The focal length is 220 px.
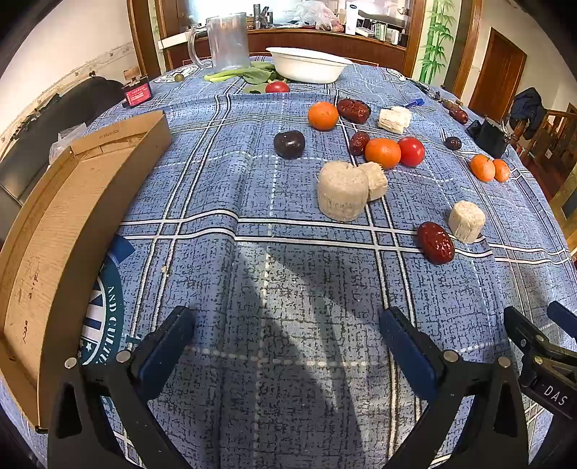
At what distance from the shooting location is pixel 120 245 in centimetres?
13.4

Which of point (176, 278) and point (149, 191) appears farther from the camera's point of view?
point (149, 191)

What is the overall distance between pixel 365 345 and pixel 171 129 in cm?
30.0

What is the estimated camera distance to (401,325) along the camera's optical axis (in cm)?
8.6

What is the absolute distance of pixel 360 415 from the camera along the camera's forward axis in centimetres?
8.1

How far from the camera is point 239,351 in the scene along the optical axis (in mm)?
101

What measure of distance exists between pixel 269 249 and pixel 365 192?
0.069 metres

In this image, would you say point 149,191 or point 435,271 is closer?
point 435,271

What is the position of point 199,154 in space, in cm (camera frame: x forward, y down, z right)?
(19.0, -8.5, -8.5)

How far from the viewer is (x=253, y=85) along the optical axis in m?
0.307

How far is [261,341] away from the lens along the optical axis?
0.105 m

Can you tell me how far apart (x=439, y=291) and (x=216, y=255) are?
0.144 m

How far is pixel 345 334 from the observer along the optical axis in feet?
0.349

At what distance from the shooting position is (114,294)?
0.113m

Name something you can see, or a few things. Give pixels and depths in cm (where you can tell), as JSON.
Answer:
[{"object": "shallow cardboard box", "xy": [47, 231]}, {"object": "red tomato", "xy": [411, 152], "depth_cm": 16.6}, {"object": "blue checked tablecloth", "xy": [289, 289], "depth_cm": 12.1}, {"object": "dark plum", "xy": [289, 144], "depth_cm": 17.1}, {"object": "clear plastic jug", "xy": [225, 43]}, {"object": "white basin", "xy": [308, 64], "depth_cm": 25.9}]

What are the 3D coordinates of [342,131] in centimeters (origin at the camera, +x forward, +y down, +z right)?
(21.2, -12.0, 5.9)

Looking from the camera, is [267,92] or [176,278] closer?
[176,278]

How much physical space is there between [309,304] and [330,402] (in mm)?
54
